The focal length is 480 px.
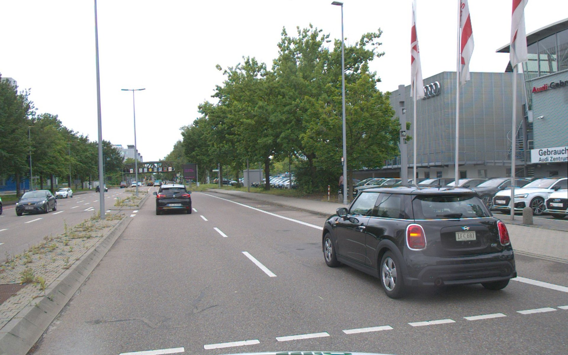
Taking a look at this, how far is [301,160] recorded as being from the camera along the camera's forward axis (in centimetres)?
3862

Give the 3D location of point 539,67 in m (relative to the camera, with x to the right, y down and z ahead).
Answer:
(19.88, -8.08, 37.90)

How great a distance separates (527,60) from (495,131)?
40.1 metres

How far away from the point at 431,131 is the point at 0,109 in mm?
49952

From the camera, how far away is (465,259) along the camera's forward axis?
554cm

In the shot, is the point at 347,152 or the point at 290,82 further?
the point at 290,82

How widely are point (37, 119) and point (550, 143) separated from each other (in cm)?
7435

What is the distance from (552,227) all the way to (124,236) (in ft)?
40.1

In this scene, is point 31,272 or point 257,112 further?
point 257,112

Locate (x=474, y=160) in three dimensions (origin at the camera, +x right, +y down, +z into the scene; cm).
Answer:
(1921, -140, 4923)

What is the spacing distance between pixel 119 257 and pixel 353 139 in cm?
1963

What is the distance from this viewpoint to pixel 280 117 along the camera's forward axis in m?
32.4

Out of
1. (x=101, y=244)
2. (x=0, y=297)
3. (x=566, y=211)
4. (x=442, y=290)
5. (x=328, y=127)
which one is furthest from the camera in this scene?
(x=328, y=127)

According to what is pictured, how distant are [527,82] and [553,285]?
36.9 meters

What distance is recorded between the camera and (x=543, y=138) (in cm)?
3747

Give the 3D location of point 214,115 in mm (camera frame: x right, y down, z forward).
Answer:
(-7296, -5541, 47224)

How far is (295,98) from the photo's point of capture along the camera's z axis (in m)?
33.9

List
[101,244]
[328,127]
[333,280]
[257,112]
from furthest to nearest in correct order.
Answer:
[257,112] > [328,127] > [101,244] > [333,280]

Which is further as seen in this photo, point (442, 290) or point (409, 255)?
point (409, 255)

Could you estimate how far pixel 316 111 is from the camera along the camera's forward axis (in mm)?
27536

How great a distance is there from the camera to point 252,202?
34.3 m

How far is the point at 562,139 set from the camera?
35.7 m

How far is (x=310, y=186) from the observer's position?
3695cm
